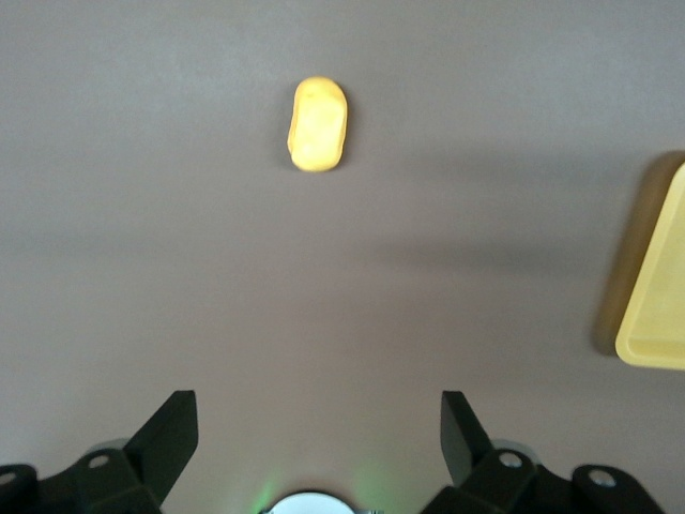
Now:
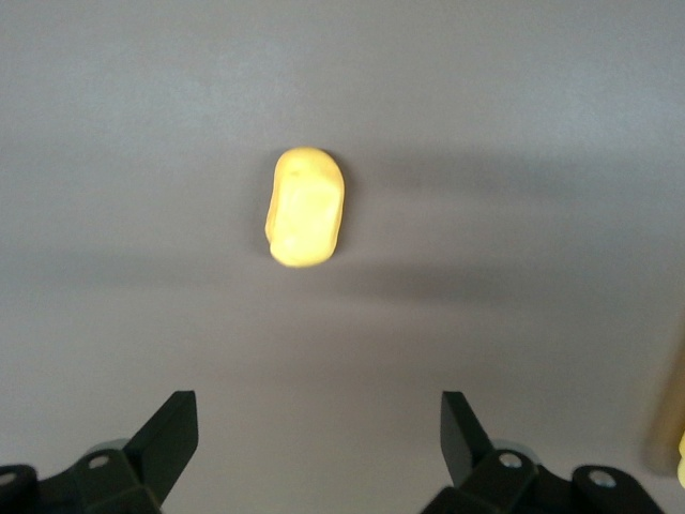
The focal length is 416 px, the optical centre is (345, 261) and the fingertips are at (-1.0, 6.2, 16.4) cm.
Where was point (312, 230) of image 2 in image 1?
[323, 140]
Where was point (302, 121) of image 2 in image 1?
[315, 58]
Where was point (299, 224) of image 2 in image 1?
[313, 134]
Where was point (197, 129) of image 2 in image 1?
[235, 65]
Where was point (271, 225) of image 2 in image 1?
[292, 136]
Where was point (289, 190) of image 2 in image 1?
[305, 108]
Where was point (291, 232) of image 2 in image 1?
[307, 141]
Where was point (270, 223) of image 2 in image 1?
[291, 135]
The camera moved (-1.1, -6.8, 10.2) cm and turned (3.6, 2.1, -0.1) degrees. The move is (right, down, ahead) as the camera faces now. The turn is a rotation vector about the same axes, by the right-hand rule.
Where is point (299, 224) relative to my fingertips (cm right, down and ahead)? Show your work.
Match in image 1: (313, 134)
Lens distortion: small
Corrected for the turn = (313, 134) rotated by (-3.6, -2.1, 0.1) degrees = (298, 162)
Parallax in y = 162 - 224 = -62 px
Pixels from centre = 162 - 261 = -99 px
Depth = (focal length * move down - pixels from centre * move ahead) / parallax = (416 * (-6.8) - (-99) * 10.2) / (-62) = (-2828.8 - (-1009.8)) / (-62) = -1819 / (-62) = 29.3 cm
Right of the camera = (x - centre x) * depth / focal length = (299 - 345) * 29.3 / 416 = -3.2 cm
Down from the camera = (y - centre y) * depth / focal length = (224 - 261) * 29.3 / 416 = -2.6 cm
Offset = (right, down, depth) - fingertips = (-3.2, -2.6, 29.3) - (-1.0, 6.2, 16.4) = (-2.2, -8.8, 12.9) cm
Between the fingers? no
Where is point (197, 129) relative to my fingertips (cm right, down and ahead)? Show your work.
Match in image 1: (235, 65)
Lens distortion: small
Corrected for the turn = (235, 65) rotated by (-3.6, -2.1, 0.1) degrees = (222, 94)
Parallax in y = 94 - 129 = -35 px
Pixels from centre = 94 - 261 = -167 px
Depth = (focal length * move down - pixels from centre * move ahead) / parallax = (416 * (-6.8) - (-167) * 10.2) / (-35) = (-2828.8 - (-1703.4)) / (-35) = -1125.4 / (-35) = 32.2 cm
Right of the camera ~ -11.6 cm
Down from the camera ~ -10.4 cm
Offset = (right, down, depth) - fingertips = (-11.6, -10.4, 32.2) - (-1.0, 6.2, 16.4) = (-10.6, -16.6, 15.8) cm
Between the fingers? no
